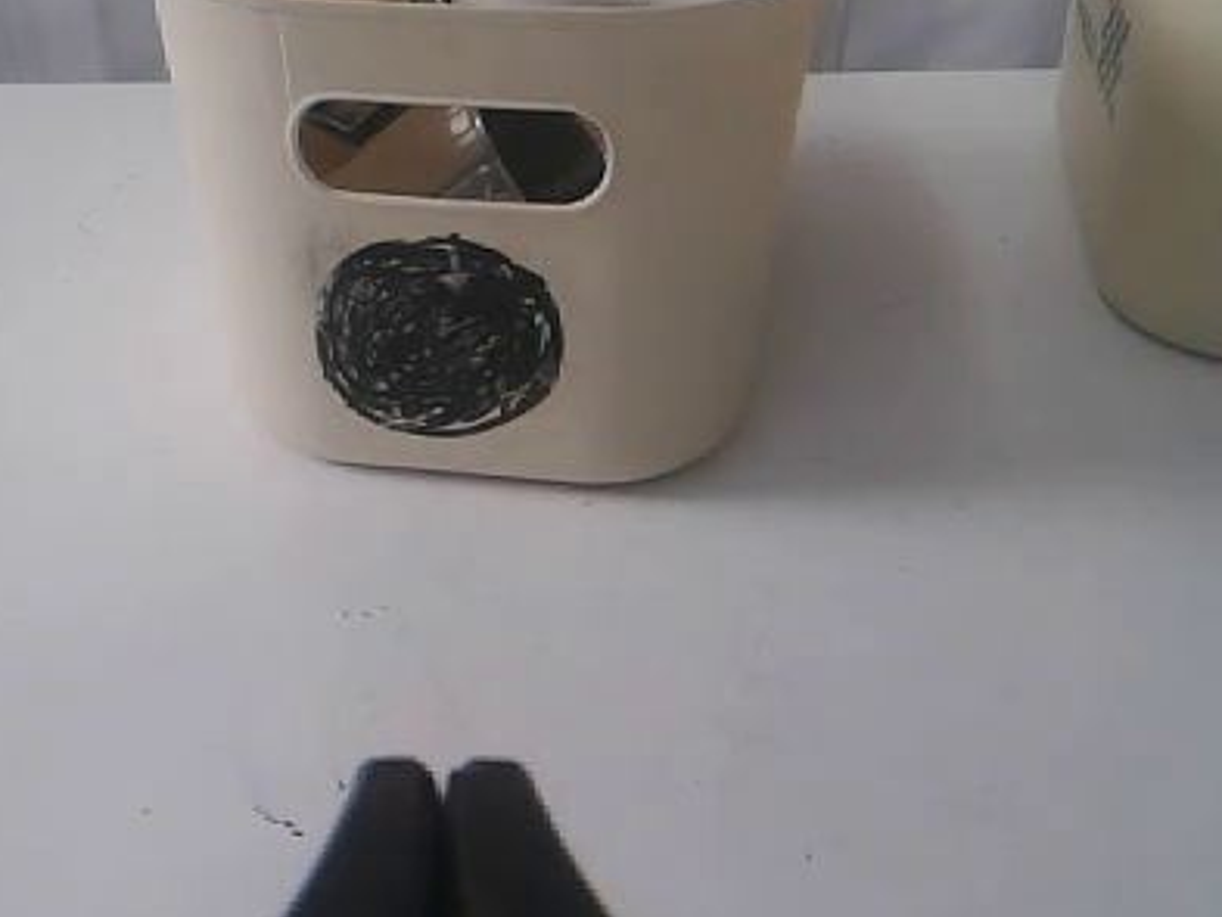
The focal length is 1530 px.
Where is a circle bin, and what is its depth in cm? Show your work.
Pixel: (583, 337)
Opposite edges: (185, 133), (791, 133)
Apparent size = 791 − 185 = 606 px
True size ≈ 15.4 cm
Distance from the camera = focal length × true size ÷ apparent size = 1530 × 15.4 ÷ 606 = 38.9 cm
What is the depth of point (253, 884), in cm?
32.2
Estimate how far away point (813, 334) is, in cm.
51.2
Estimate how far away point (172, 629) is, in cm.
39.2
